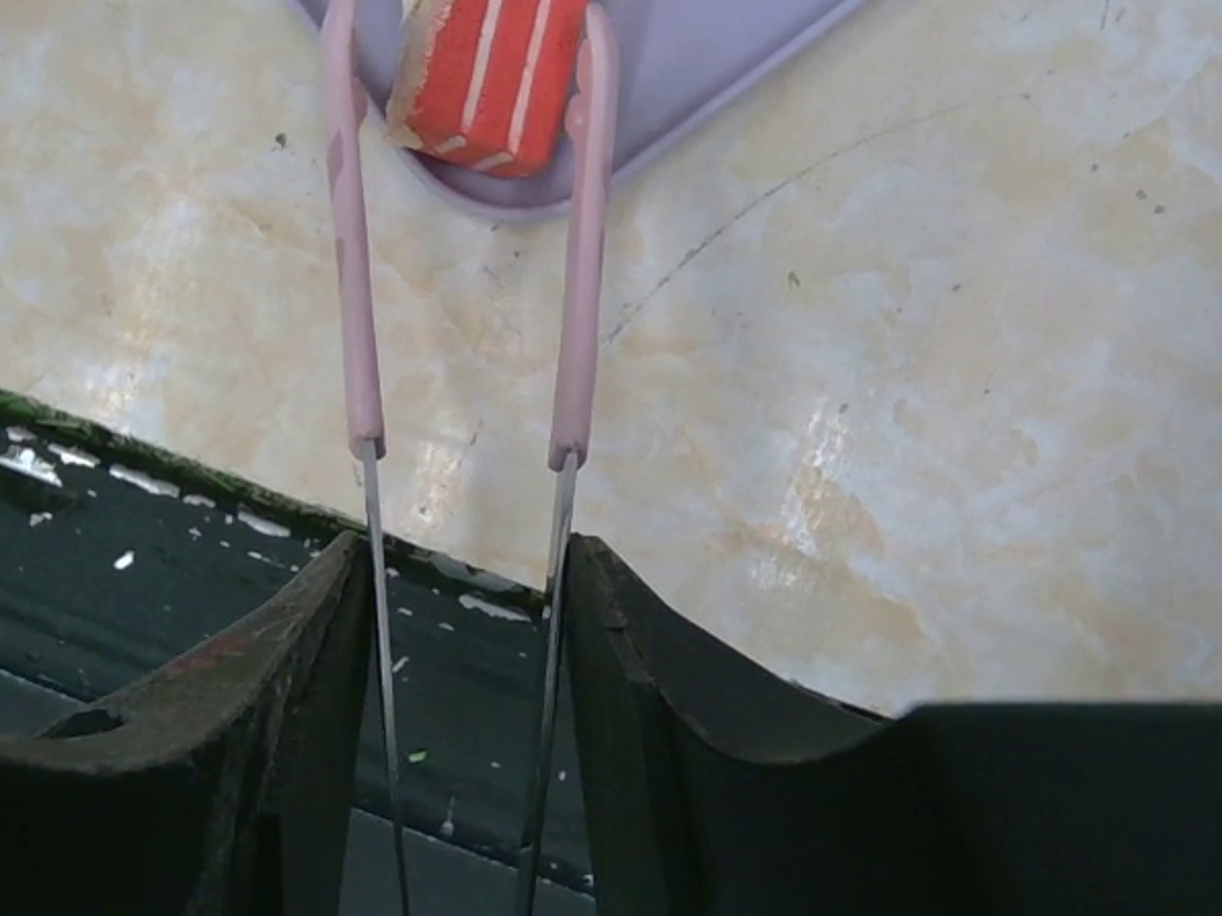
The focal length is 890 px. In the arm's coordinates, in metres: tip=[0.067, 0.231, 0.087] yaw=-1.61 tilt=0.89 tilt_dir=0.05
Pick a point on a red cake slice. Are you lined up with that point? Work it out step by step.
Red cake slice: at (493, 17)
Where the gripper would land if lowered vertically: (512, 513)
Offset right in the picture ≈ -0.002 m
Offset up in the picture ≈ 0.113 m
Picture right, in the arm's axes = (cos(yaw), sin(yaw)) = (cos(-1.61), sin(-1.61)) = (-0.039, -0.999)
Picture up, in the arm's axes = (-sin(yaw), cos(yaw)) = (0.999, -0.039)
Move = offset right * picture right + offset up * picture up = -0.002 * (-0.039, -0.999) + 0.113 * (0.999, -0.039) = (0.113, -0.002) m
New position = tip + move = (0.067, 0.231) + (0.113, -0.002) = (0.180, 0.229) m
Length of the move = sqrt(0.113^2 + (-0.002)^2) = 0.113 m
Lined up (within 0.02 m)? 0.113 >= 0.02, so no
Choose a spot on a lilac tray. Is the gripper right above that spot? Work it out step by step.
Lilac tray: at (717, 1)
Where the gripper would land if lowered vertically: (512, 513)
Offset right in the picture ≈ 0.050 m
Offset up in the picture ≈ 0.127 m
Picture right, in the arm's axes = (cos(yaw), sin(yaw)) = (cos(-1.61), sin(-1.61)) = (-0.039, -0.999)
Picture up, in the arm's axes = (-sin(yaw), cos(yaw)) = (0.999, -0.039)
Move = offset right * picture right + offset up * picture up = 0.050 * (-0.039, -0.999) + 0.127 * (0.999, -0.039) = (0.125, -0.055) m
New position = tip + move = (0.067, 0.231) + (0.125, -0.055) = (0.192, 0.176) m
Length of the move = sqrt(0.125^2 + (-0.055)^2) = 0.137 m
Lined up (within 0.02 m)? 0.137 >= 0.02, so no
